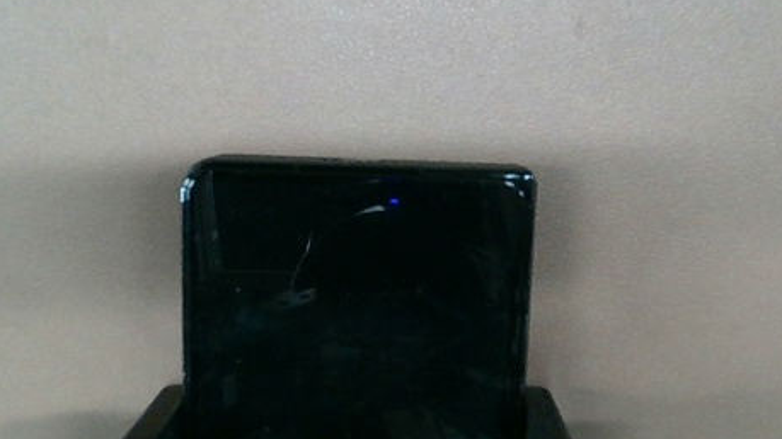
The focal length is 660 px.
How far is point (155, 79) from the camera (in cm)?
13.7
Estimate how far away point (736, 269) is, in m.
0.141
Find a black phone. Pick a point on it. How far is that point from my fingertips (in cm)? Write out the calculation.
Where the fingertips would meet: at (355, 413), depth: about 16.4 cm
Black phone: at (355, 291), depth: about 13.2 cm
Ahead = object depth - fingertip depth = 13.2 - 16.4 = -3.2 cm
Right of the fingertips: about 0.2 cm
Down from the fingertips: about -3.7 cm
Straight-line distance = sqrt(ahead^2 + right^2 + down^2) = sqrt((-3.2)^2 + 0.2^2 + (-3.7)^2) = 4.9 cm
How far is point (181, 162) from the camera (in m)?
0.139
